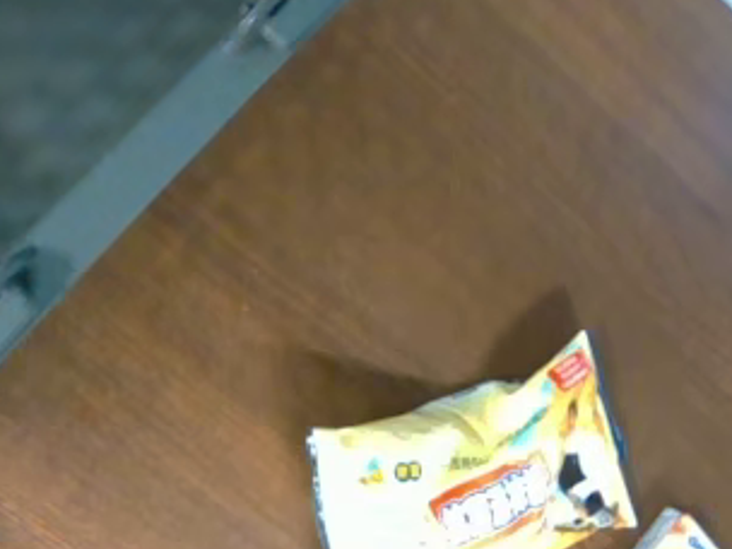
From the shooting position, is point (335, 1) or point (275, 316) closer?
point (335, 1)

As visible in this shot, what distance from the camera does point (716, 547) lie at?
533 millimetres

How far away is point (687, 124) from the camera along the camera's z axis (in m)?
0.588

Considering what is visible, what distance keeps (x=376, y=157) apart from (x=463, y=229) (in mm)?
76

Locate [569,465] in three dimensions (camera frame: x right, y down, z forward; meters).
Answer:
(0.129, 0.121, 0.497)

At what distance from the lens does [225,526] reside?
46.4 cm

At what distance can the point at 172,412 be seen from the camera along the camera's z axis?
461 millimetres

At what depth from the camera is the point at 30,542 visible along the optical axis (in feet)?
1.423

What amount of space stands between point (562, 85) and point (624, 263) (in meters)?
0.137

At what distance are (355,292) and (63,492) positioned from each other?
0.671ft

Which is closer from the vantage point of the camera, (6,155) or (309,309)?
(6,155)

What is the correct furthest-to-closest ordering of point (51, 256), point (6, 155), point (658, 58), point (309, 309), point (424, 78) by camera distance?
point (658, 58), point (424, 78), point (309, 309), point (6, 155), point (51, 256)

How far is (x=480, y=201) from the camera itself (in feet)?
1.748

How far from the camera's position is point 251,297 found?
482mm

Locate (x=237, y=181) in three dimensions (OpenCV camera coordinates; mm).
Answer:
(-80, -58, 487)

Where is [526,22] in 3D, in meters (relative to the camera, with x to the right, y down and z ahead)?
(0.116, -0.183, 0.558)

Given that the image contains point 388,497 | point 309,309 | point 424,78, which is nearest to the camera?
point 388,497

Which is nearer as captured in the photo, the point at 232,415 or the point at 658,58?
the point at 232,415

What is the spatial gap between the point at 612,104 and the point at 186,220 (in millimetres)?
320

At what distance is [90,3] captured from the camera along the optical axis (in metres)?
0.447

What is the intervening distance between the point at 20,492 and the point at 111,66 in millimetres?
243

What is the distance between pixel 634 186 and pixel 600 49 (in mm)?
106

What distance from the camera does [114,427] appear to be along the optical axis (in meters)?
0.452
